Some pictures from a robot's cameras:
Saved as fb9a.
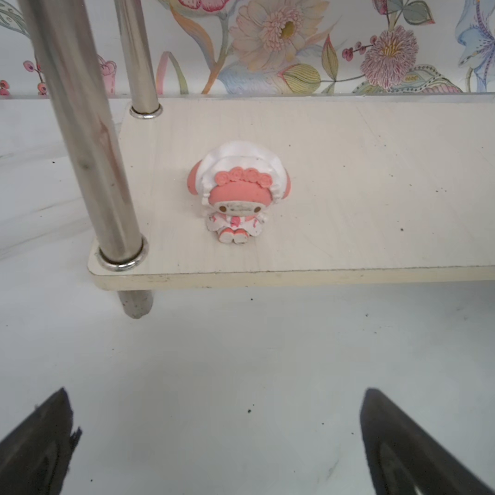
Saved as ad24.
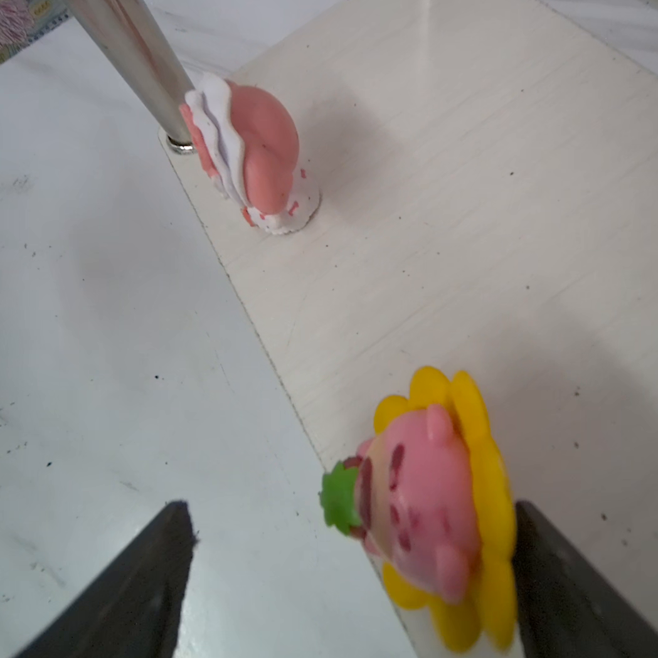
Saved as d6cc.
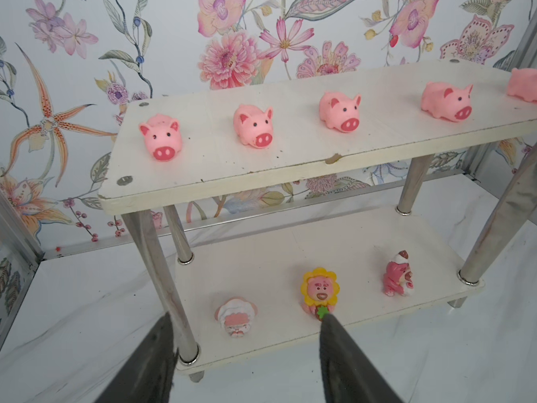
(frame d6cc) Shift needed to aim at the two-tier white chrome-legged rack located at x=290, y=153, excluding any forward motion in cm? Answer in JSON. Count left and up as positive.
{"left_cm": -3.7, "up_cm": 0.2}
